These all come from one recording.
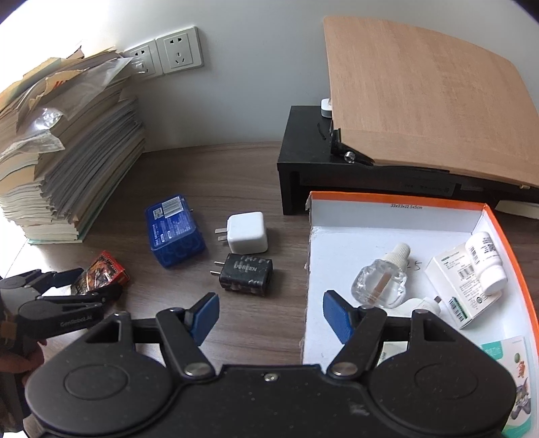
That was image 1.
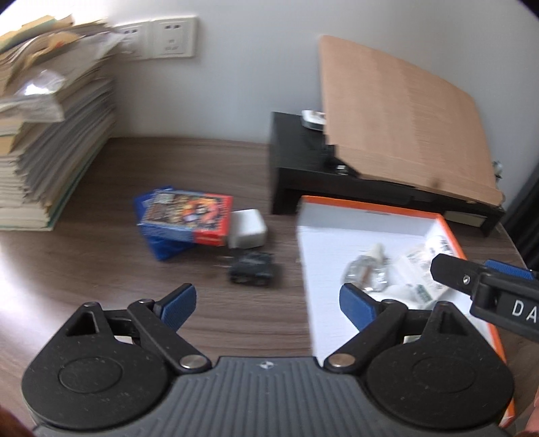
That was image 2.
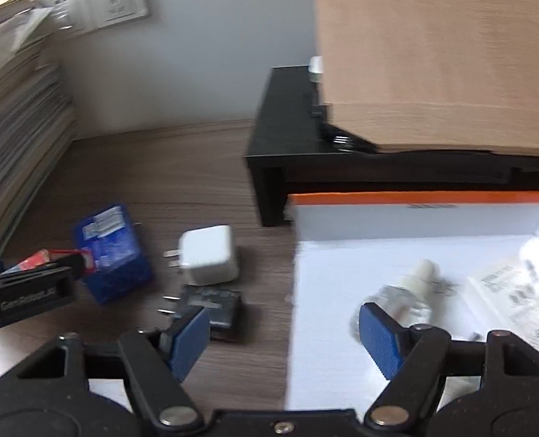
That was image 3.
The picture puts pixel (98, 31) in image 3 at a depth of 0.412 m.
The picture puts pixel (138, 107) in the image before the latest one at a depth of 0.413 m.
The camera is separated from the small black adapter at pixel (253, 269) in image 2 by 0.250 m.
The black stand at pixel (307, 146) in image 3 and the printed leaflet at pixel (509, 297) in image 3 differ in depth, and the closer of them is the printed leaflet.
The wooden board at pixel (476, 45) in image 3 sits 0.251 m from the camera.
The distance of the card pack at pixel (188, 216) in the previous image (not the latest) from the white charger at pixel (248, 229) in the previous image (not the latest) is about 0.068 m.
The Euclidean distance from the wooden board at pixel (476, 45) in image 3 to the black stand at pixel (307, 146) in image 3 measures 0.180 m.
